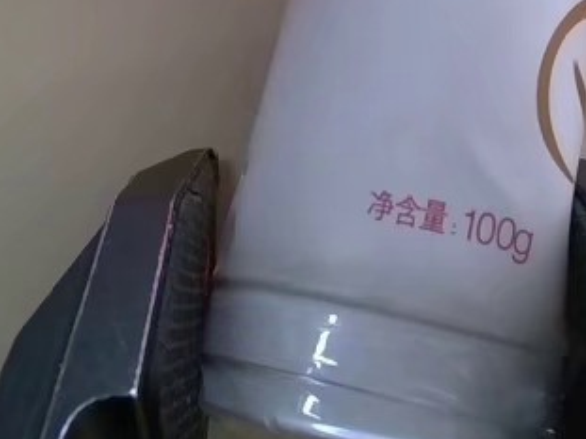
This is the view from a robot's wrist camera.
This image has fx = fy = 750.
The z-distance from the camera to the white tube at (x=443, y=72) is 8 centimetres.
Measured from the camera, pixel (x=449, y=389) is 7 centimetres away.
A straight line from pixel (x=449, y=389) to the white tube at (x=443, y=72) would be 3 centimetres long.
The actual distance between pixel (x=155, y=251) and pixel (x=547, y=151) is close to 4 centimetres.
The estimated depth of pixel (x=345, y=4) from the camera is 8 centimetres.
